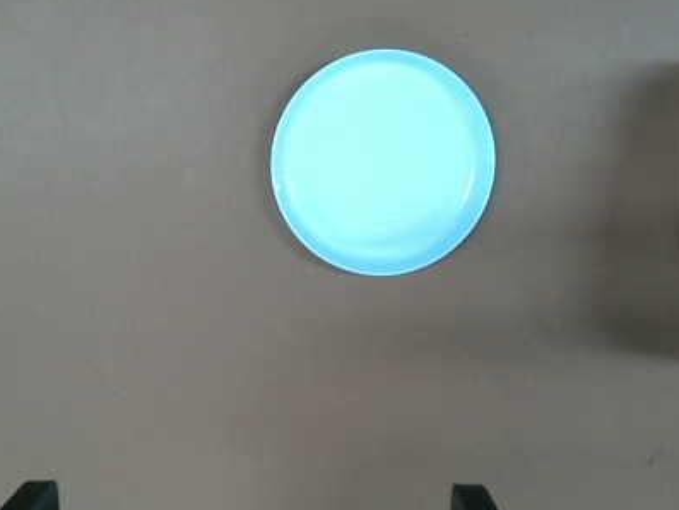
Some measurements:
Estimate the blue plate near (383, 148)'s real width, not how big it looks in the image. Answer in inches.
Approximately 7 inches.
